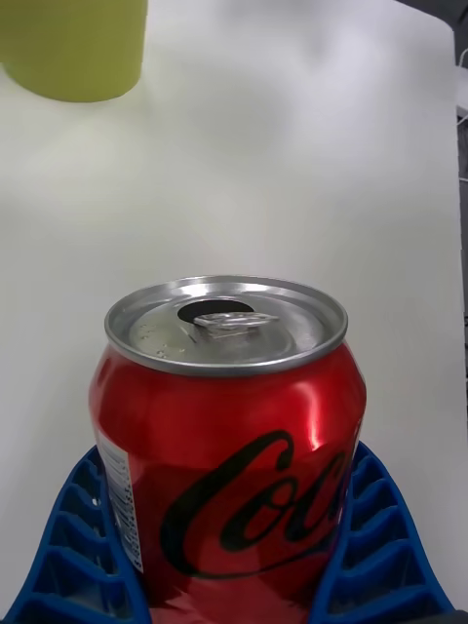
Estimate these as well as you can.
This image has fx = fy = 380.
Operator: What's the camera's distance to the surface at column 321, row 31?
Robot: Roughly 25.1 inches
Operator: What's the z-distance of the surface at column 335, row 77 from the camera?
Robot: Roughly 22.7 inches
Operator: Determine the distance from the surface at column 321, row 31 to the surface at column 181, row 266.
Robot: Roughly 21.8 inches
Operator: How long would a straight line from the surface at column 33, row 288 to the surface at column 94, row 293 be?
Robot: Roughly 1.9 inches
